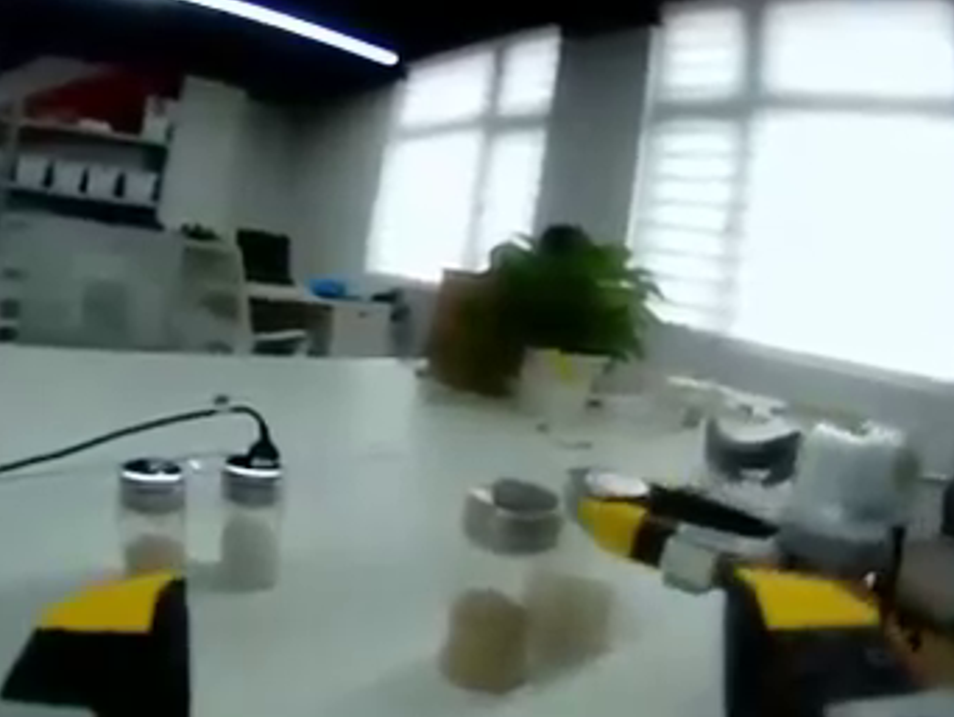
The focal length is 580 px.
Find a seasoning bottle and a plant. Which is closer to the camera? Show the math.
Seasoning bottle: pixel (154, 509), depth ≈ 31.3 cm
Plant: pixel (564, 291), depth ≈ 108.4 cm
Compare the depths: 31.3 < 108.4
Closer to the camera: seasoning bottle
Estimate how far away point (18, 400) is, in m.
0.607
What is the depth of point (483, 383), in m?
1.241
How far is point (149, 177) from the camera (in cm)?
442.3
